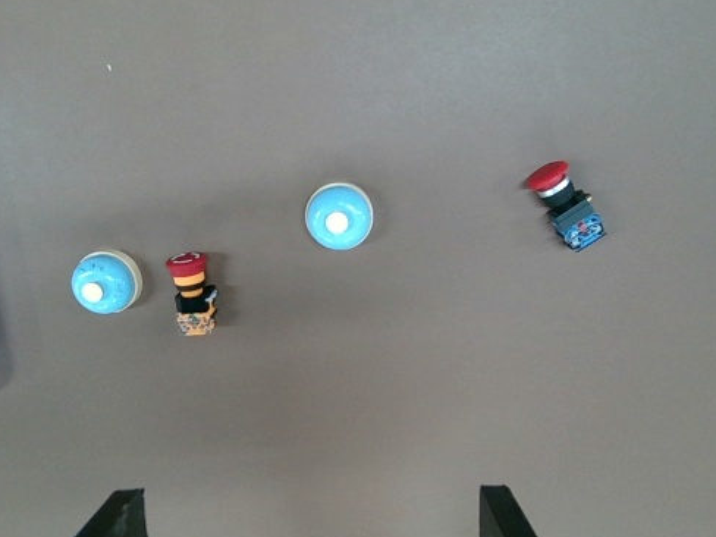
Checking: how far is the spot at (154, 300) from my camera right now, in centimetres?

57.6 centimetres

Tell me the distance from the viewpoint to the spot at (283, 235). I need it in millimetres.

554 millimetres

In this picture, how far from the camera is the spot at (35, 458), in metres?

0.633 metres

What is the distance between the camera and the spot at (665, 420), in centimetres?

58.8 centimetres

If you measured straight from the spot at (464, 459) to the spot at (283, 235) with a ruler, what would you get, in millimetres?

310 millimetres

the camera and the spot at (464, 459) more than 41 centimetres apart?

Yes

